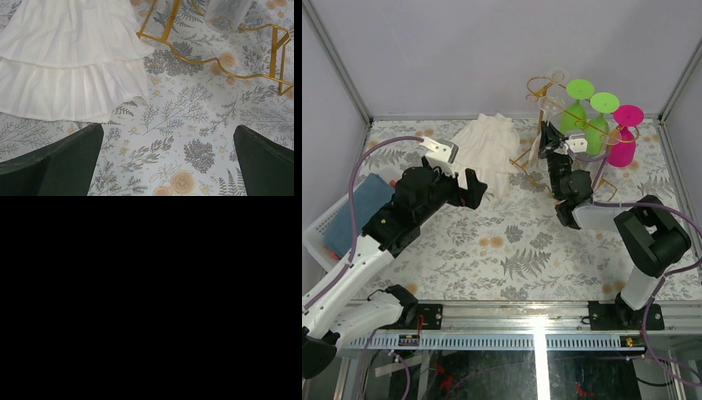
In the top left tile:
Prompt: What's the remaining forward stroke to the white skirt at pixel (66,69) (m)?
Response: 0.214 m

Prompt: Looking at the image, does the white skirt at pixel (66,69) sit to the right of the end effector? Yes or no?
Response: No

